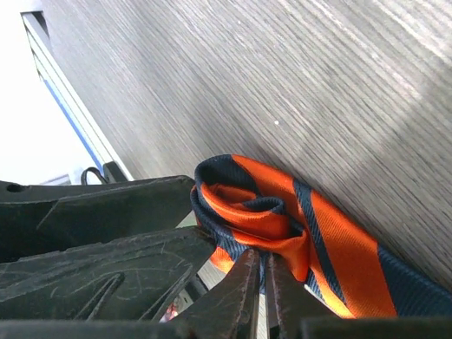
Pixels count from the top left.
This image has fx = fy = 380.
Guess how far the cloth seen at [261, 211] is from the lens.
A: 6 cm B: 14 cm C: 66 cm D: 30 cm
B
